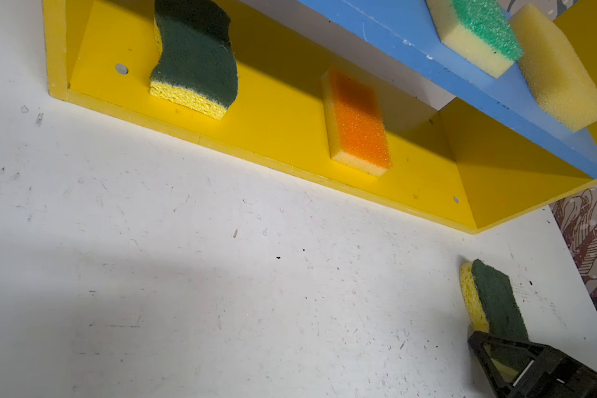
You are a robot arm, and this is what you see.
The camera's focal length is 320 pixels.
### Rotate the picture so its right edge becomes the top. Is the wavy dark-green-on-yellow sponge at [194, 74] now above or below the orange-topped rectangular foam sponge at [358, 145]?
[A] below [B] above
[A]

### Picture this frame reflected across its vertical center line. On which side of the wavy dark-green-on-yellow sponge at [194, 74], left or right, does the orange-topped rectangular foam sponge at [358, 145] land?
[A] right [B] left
[B]

